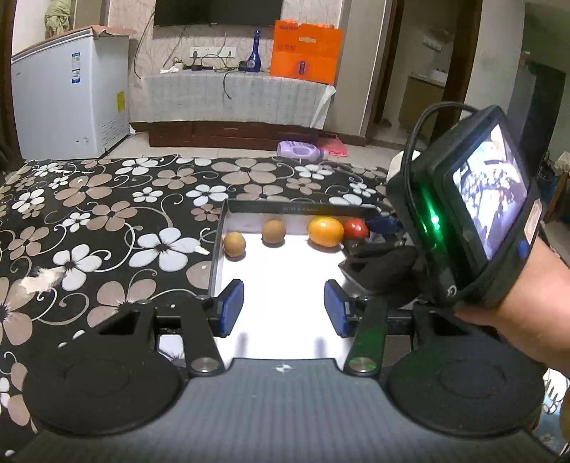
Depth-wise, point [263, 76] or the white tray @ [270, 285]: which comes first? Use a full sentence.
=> Between point [263, 76] and the white tray @ [270, 285], the one that comes first in depth is the white tray @ [270, 285].
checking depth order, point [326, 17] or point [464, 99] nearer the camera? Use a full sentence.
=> Of point [326, 17] and point [464, 99], the camera is closer to point [326, 17].
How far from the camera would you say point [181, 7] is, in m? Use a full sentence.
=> Measured from the camera, point [181, 7] is 1.33 metres away.
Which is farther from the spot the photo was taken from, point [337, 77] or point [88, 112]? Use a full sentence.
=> As for point [337, 77] and point [88, 112], the farther away is point [337, 77].
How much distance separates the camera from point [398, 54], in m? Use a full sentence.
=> The camera is separated from point [398, 54] by 2.70 metres.
